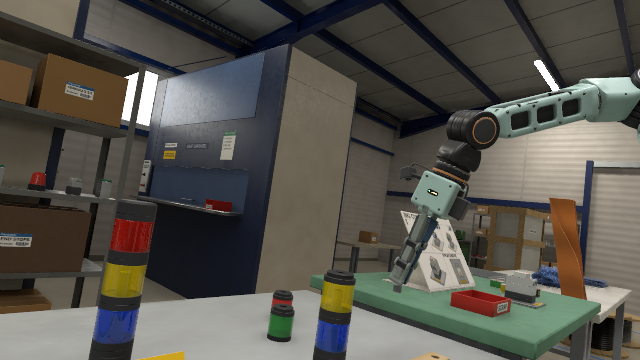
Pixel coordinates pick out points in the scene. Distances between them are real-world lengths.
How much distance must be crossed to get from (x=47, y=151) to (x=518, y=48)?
6.711m

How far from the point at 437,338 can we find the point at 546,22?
615.6 centimetres

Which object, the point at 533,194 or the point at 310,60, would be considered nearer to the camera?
the point at 310,60

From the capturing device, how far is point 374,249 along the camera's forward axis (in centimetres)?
987.6

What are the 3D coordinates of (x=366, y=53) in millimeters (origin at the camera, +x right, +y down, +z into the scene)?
(829, -2255, 6791)

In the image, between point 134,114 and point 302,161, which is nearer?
point 134,114

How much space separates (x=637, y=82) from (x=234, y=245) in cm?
322.6

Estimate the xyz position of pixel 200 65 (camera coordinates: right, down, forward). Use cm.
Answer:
(-190.3, -182.4, 606.7)

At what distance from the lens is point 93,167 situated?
501.9 cm

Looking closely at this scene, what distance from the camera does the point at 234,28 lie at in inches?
244.91

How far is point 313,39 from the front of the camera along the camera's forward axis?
21.065 feet

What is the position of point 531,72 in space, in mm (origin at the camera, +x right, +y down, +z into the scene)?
(3969, -2017, 7149)

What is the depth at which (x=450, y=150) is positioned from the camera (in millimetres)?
646

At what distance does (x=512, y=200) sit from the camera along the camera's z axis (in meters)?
7.923

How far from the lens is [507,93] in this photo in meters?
8.159

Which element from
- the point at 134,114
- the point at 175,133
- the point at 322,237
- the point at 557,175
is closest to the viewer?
the point at 134,114

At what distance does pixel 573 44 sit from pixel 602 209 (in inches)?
120.24

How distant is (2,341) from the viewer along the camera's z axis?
59.7 cm

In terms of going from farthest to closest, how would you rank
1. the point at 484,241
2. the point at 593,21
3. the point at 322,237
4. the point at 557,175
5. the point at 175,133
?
the point at 484,241 > the point at 557,175 > the point at 593,21 > the point at 175,133 > the point at 322,237

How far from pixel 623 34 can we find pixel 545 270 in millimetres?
5023

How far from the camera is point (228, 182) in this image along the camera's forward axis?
148.26 inches

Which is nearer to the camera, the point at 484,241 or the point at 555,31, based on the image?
the point at 555,31

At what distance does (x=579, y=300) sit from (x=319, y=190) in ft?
8.164
